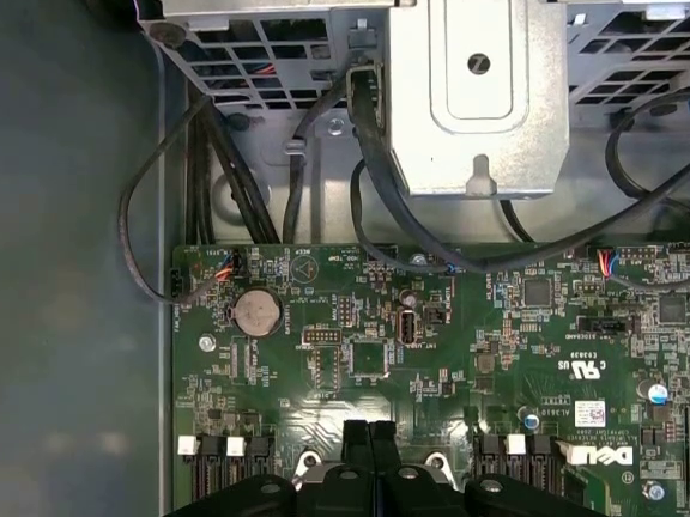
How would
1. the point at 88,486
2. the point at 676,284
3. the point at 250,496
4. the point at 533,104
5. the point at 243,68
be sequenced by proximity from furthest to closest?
the point at 676,284 → the point at 243,68 → the point at 88,486 → the point at 533,104 → the point at 250,496

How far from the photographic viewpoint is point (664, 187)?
0.615 ft

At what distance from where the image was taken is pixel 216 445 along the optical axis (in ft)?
0.640

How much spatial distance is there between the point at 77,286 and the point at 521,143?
0.458ft

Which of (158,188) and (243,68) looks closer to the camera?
(243,68)

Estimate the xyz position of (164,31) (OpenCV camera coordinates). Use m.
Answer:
(-0.055, -0.069, 0.142)

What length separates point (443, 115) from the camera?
129 millimetres

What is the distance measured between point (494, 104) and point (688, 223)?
0.505 feet

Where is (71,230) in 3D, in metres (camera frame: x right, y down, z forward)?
(-0.085, -0.009, 0.146)

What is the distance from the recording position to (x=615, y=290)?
20.6cm

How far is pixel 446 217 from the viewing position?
223mm

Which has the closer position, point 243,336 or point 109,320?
point 109,320

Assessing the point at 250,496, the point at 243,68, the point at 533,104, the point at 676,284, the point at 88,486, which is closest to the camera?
the point at 250,496

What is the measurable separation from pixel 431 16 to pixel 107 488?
0.610ft

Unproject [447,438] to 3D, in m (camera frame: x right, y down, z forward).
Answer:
(0.045, 0.079, 0.208)

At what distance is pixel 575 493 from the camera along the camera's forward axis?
0.186 m

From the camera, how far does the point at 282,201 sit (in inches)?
9.03

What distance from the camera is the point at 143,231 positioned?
0.628ft

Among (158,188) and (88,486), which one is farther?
(158,188)

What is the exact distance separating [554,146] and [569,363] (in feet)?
0.385

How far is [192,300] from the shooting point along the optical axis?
199 mm

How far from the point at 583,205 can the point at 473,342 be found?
8.3cm

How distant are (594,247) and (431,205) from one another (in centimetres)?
7.1
